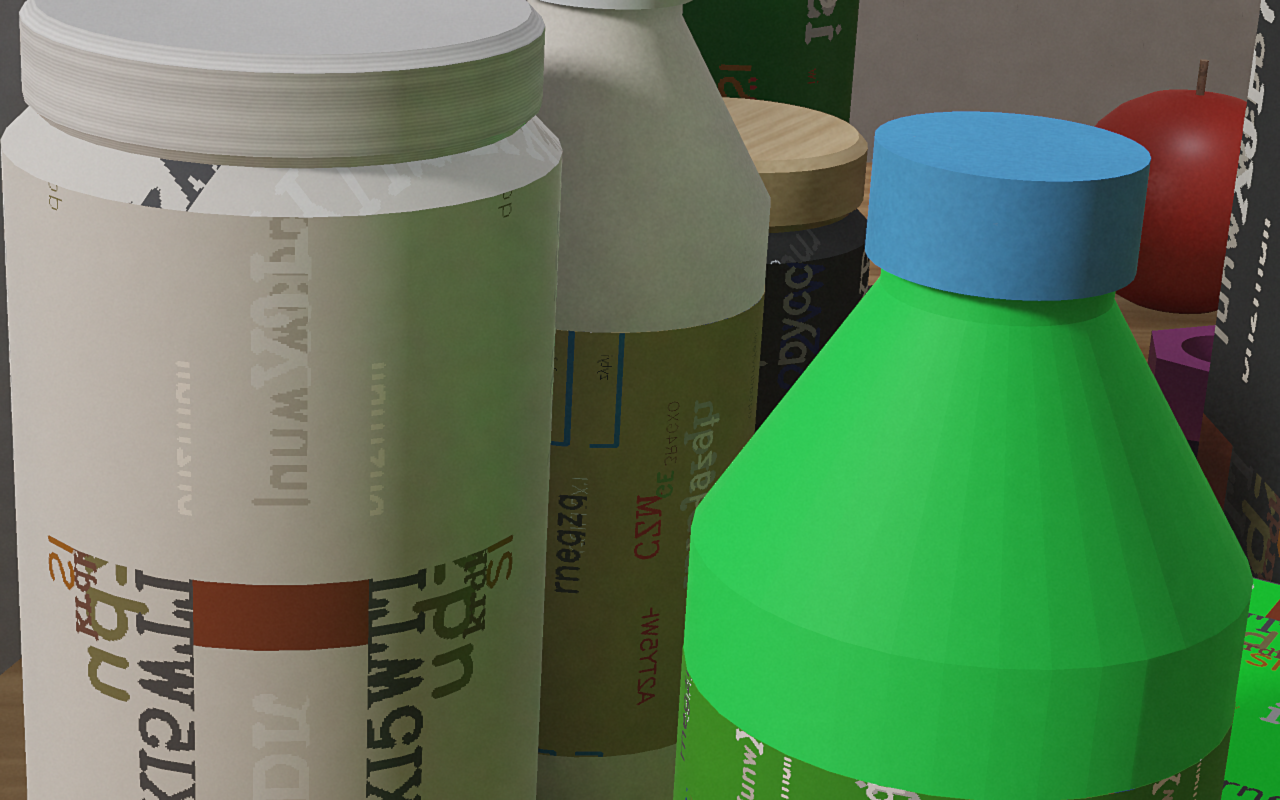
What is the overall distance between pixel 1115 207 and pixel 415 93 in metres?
0.100

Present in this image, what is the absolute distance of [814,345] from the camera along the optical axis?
0.496 metres

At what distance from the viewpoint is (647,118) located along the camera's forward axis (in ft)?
1.299

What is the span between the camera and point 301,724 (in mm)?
337

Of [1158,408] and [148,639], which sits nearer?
[1158,408]

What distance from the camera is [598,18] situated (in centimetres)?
39.6

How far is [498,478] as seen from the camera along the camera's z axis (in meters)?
0.343

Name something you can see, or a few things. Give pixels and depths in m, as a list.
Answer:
- bottle (970,513): 0.256 m

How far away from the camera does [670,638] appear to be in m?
0.421

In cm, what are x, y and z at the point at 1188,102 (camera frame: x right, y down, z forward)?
(15.9, -8.6, 70.7)

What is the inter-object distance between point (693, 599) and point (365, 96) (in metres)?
0.081

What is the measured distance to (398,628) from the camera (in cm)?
33.8

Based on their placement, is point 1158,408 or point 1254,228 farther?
point 1254,228

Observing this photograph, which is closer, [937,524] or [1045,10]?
[937,524]

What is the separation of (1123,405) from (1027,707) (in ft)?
0.114

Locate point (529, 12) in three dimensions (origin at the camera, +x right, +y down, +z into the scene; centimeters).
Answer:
(-1.5, -5.4, 34.2)

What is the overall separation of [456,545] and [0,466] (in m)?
0.154

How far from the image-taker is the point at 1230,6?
3.963m
